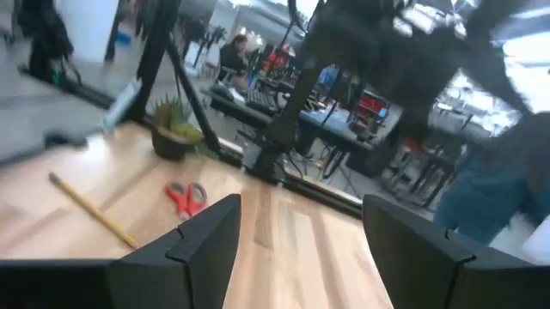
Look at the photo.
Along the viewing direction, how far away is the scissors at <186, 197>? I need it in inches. Depth: 20.2 in.
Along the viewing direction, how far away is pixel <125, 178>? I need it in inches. Depth: 19.0 in.
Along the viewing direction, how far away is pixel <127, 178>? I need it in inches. Depth: 19.1 in.
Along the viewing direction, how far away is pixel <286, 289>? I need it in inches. Depth: 16.1 in.
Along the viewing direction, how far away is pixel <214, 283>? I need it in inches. Depth: 3.0 in.
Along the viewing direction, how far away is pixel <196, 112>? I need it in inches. Depth: 28.1 in.
